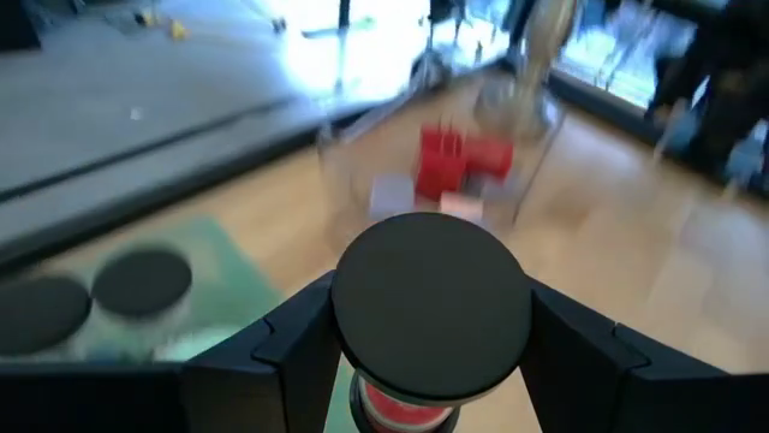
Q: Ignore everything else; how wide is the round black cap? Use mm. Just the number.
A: 44
